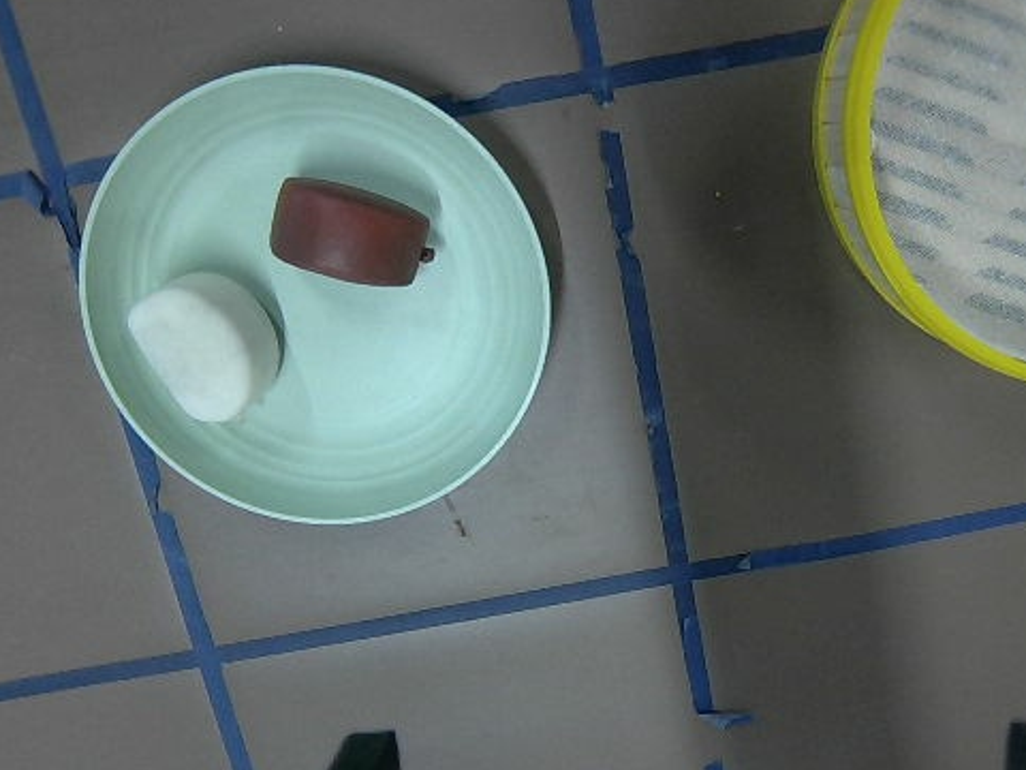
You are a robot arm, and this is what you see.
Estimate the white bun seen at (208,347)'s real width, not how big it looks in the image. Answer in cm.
5.2cm
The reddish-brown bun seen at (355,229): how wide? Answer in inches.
1.4in
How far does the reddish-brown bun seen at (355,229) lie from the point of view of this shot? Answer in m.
0.401m
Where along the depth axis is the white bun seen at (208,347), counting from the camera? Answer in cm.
41.4cm
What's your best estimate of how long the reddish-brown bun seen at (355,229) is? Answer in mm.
67mm
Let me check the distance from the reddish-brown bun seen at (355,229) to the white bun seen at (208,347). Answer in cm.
8.1cm
